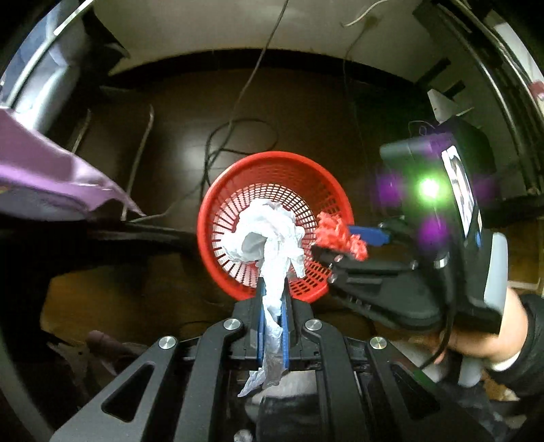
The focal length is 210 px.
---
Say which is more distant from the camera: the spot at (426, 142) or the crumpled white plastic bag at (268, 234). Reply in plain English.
the crumpled white plastic bag at (268, 234)
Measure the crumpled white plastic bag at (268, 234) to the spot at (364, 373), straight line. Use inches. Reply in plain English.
3.8 inches
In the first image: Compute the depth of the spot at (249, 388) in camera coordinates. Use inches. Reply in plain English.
It's 4.8 inches away.
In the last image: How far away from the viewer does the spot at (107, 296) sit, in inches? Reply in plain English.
23.1 inches.
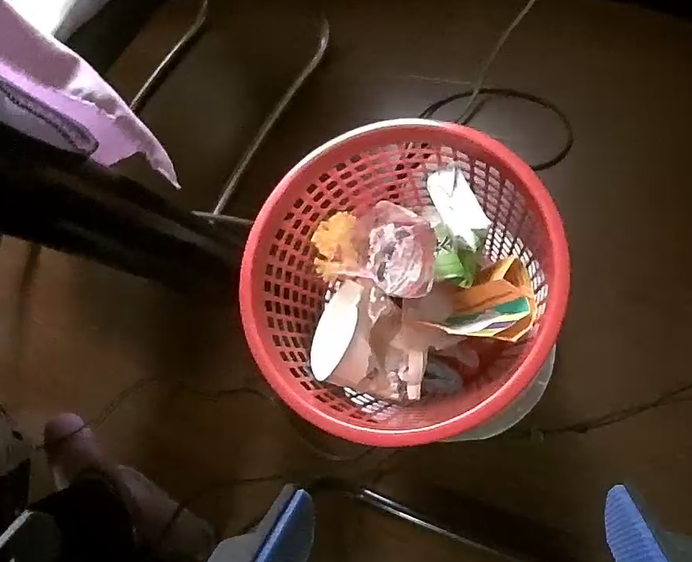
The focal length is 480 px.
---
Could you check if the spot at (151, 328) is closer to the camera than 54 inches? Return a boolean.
true
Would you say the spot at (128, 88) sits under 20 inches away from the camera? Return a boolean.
false
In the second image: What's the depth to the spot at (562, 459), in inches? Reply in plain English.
Roughly 23.1 inches from the viewpoint.
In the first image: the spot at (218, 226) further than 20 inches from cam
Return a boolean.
false
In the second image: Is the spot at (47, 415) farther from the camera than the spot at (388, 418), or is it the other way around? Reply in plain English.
That's the spot at (47, 415).
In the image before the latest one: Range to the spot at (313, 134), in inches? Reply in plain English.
Estimated at 28.4 inches.
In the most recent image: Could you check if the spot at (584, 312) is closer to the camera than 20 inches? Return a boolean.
false
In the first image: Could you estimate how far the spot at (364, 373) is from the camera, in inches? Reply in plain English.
Looks like 2.4 inches.
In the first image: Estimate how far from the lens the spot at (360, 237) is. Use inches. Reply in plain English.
Looks like 8.0 inches.
